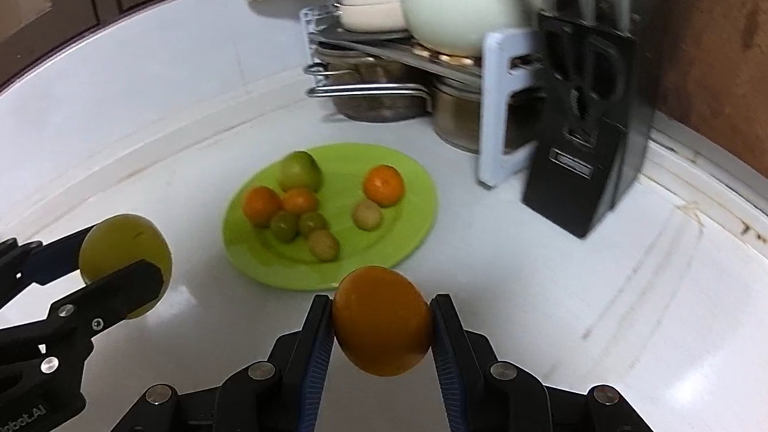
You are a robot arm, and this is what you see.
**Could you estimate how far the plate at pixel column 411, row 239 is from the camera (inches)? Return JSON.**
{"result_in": 11.9}

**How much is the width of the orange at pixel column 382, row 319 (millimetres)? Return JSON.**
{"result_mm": 31}

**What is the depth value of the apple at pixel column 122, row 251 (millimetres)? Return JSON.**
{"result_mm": 122}

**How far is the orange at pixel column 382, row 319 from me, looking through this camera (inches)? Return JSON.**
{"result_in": 4.0}

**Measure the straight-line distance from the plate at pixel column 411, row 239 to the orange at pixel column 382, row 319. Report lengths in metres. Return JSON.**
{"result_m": 0.202}

